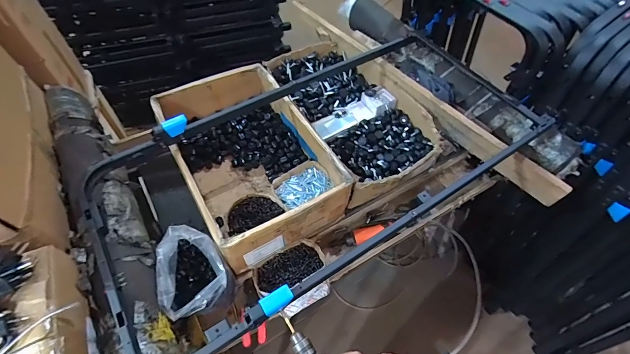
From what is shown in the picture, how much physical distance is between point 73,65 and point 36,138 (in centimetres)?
55.4

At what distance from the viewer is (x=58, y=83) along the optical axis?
92.1cm

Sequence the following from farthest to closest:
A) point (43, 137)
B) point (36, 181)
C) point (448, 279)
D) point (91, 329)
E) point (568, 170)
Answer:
point (448, 279) → point (568, 170) → point (43, 137) → point (36, 181) → point (91, 329)

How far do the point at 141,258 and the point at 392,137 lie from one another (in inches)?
29.21

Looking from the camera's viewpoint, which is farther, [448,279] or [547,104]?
[448,279]

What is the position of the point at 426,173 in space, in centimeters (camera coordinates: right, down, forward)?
(35.4, -1.0, 102.5)

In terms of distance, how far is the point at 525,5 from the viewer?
0.916m

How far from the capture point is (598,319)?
1.055 m

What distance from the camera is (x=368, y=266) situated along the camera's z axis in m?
1.531

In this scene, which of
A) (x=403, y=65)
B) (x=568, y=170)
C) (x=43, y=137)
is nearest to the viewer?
(x=43, y=137)

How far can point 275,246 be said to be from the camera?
0.782 metres

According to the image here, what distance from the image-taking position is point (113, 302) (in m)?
0.558

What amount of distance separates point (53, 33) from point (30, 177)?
0.673m

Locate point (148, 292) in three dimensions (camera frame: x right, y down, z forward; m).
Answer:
(-0.326, 0.226, 0.633)

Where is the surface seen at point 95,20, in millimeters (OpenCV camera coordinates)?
(-924, -658, 1357)

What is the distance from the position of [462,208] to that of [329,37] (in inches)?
43.24

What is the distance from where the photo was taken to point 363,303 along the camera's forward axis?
1.466 m

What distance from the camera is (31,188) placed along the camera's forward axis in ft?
2.086

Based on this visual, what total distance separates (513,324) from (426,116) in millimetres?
1059

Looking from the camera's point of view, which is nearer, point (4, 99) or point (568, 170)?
point (4, 99)

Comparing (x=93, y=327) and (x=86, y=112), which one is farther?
(x=86, y=112)

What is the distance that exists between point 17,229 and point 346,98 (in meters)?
0.896

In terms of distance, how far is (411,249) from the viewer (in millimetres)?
1564
